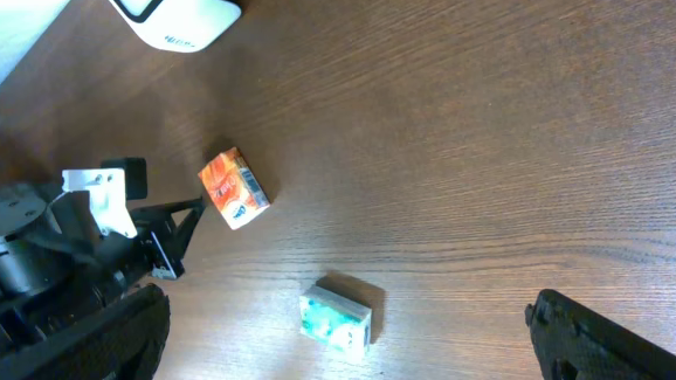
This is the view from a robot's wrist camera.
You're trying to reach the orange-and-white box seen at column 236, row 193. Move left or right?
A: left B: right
A

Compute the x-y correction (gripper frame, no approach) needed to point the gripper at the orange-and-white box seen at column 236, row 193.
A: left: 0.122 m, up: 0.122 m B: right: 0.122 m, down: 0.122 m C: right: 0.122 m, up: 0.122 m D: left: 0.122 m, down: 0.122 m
D

